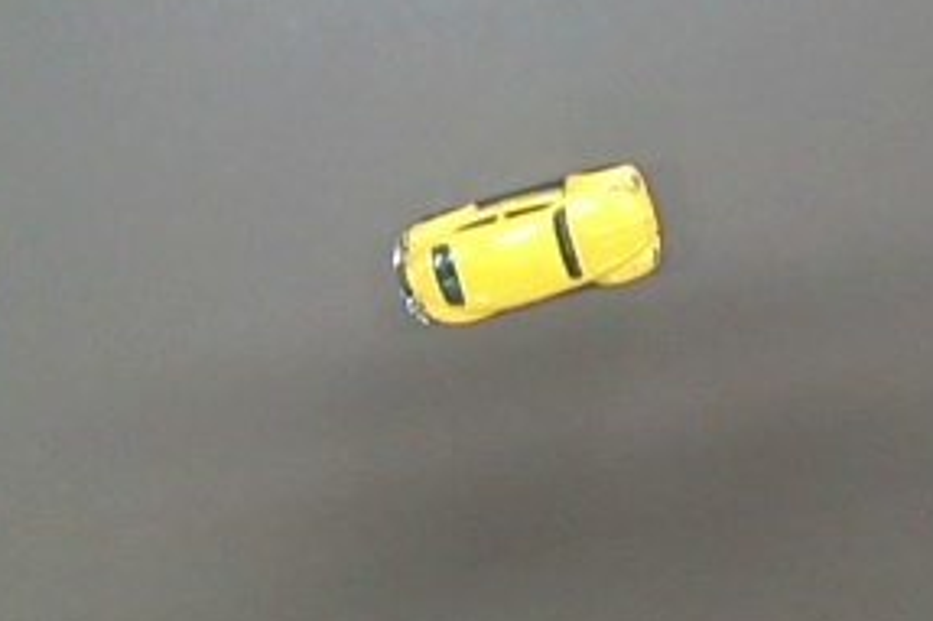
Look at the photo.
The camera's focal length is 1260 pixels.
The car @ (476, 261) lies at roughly 0.50 metres from the camera.
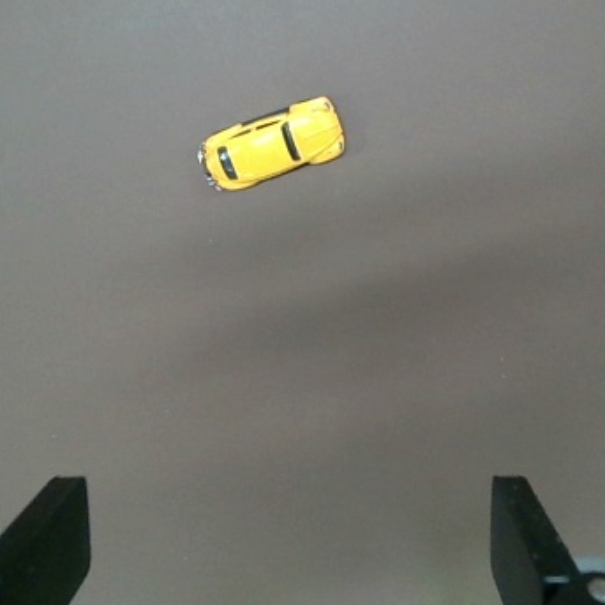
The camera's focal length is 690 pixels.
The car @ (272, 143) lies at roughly 0.50 metres from the camera.
